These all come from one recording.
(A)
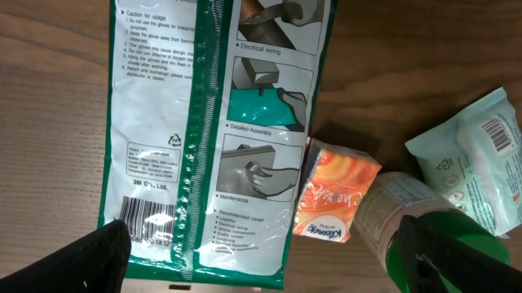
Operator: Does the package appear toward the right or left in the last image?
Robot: right
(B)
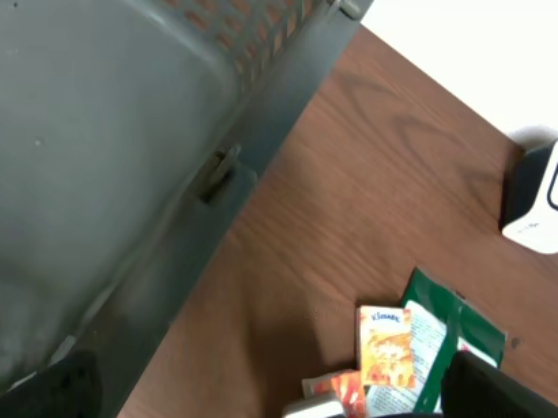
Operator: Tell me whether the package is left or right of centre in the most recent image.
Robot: right
